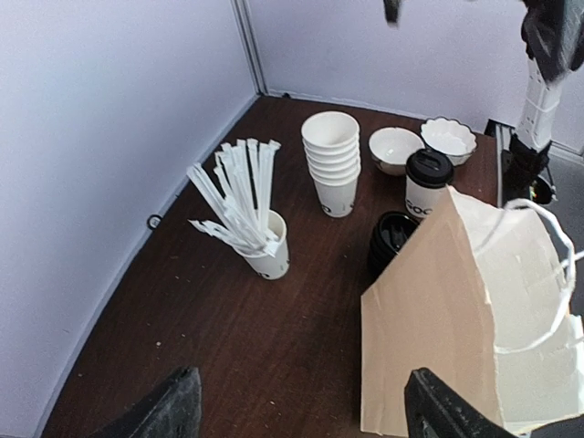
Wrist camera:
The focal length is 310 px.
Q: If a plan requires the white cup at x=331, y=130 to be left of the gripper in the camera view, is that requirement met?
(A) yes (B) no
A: (B)
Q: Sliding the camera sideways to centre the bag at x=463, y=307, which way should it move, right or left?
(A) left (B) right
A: (B)
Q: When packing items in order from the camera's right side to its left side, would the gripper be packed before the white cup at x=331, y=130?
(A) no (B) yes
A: (A)
